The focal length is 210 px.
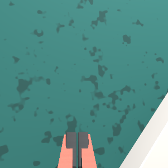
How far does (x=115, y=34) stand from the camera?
16.2 cm

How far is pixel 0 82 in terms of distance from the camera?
0.453ft

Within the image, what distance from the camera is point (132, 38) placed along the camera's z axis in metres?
0.165

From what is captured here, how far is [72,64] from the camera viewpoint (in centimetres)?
15.1

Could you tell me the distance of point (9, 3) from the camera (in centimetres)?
14.4

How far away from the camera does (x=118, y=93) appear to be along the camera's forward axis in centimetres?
15.7

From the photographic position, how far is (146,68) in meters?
0.165

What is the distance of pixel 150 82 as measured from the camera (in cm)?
16.5

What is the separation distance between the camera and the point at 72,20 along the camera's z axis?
15.4cm
